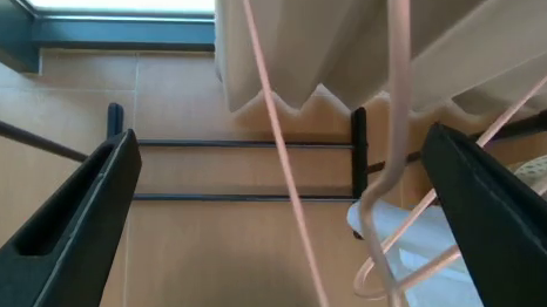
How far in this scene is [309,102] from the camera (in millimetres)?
1264

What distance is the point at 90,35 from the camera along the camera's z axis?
1189 millimetres

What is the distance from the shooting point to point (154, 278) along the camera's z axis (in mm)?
1107

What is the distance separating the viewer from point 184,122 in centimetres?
121.9

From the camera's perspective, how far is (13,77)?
3.937 ft

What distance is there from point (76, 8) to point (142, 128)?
0.434 meters

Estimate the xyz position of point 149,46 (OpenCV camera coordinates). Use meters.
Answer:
(-0.406, -0.352, 1.219)

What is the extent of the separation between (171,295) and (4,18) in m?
0.924

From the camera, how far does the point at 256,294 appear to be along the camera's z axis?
1130 millimetres

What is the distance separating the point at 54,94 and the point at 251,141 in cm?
66.4

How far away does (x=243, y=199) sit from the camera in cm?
116.9

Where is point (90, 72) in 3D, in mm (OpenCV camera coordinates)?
(-606, -272, 1225)

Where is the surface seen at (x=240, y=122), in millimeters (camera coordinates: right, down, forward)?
(-111, -103, 1240)

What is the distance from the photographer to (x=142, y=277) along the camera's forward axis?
110.4 cm

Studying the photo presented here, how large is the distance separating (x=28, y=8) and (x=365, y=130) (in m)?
1.121

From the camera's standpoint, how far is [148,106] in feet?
3.997

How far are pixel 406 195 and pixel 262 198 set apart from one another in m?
0.455

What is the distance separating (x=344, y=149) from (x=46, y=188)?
0.948 meters
